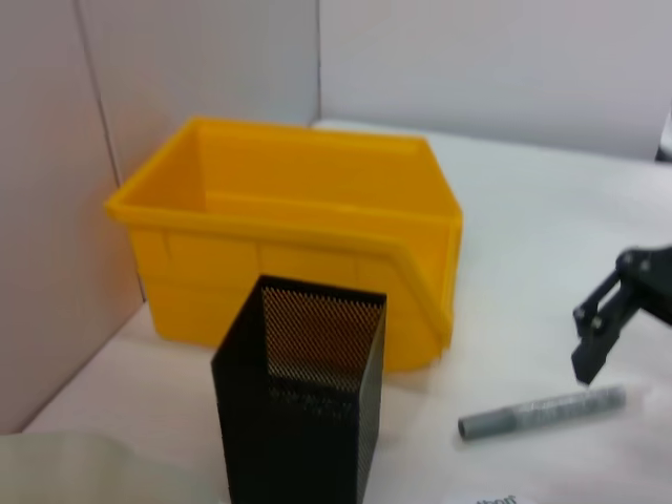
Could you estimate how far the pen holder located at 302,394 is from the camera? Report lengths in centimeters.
29 cm
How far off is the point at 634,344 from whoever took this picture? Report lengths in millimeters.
474 mm
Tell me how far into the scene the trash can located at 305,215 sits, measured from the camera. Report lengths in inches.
21 in
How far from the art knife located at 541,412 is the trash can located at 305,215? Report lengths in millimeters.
233 mm
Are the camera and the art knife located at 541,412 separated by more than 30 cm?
yes
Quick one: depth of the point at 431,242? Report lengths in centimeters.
50 cm
